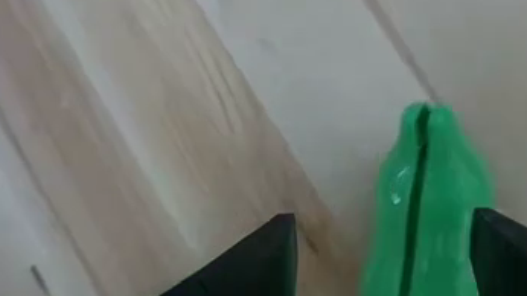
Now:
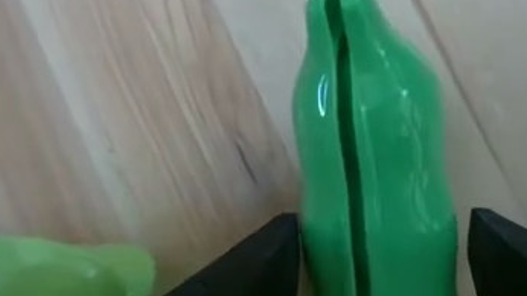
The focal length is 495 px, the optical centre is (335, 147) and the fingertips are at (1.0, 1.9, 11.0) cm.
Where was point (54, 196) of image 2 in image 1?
[162, 276]
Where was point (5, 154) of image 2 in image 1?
[121, 245]
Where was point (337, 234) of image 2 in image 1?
[389, 294]
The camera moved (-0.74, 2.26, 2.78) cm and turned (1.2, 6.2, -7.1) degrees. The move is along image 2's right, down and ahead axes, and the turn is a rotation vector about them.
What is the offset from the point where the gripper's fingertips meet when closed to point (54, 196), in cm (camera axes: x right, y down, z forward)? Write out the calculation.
Match in image 1: (162, 276)
Lens distortion: small
With the camera's turn undone = (162, 276) rotated by (-1.2, -6.2, 7.1) degrees = (82, 266)
Disparity in y = 266 - 196 = 70 px
Pixels from centre = 266 - 147 = 119 px
Depth = (focal length * move down - pixels from centre * move ahead) / disparity = (495 * 2.26 - 119 * 2.78) / 70 = (1118.7 - 330.82) / 70 = 787.88 / 70 = 11.3 cm
Right of the camera = (x - centre x) * depth / focal length = (54 - 335) * 11.3 / 495 = -6.4 cm
Down from the camera = (y - centre y) * depth / focal length = (196 - 147) * 11.3 / 495 = 1.1 cm
From the fingertips = (right, down, depth) - fingertips = (-6.4, 1.1, 11.3) - (1.0, 1.9, 11.0) = (-7.4, -0.8, 0.3) cm
Between the fingers? no
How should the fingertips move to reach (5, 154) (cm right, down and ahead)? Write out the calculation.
Match in image 1: (121, 245)
Lens distortion: small
With the camera's turn undone = (121, 245) rotated by (-1.2, -6.2, 7.1) degrees = (41, 229)
Disparity in y = 229 - 154 = 75 px
Pixels from centre = 229 - 147 = 82 px
Depth = (focal length * move down - pixels from centre * move ahead) / disparity = (495 * 2.26 - 82 * 2.78) / 75 = (1118.7 - 227.96) / 75 = 890.74 / 75 = 11.9 cm
Right of the camera = (x - centre x) * depth / focal length = (5 - 335) * 11.9 / 495 = -7.9 cm
Down from the camera = (y - centre y) * depth / focal length = (154 - 147) * 11.9 / 495 = 0.2 cm
From the fingertips = (right, down, depth) - fingertips = (-7.9, 0.2, 11.9) - (1.0, 1.9, 11.0) = (-8.9, -1.7, 0.9) cm
Between the fingers? no
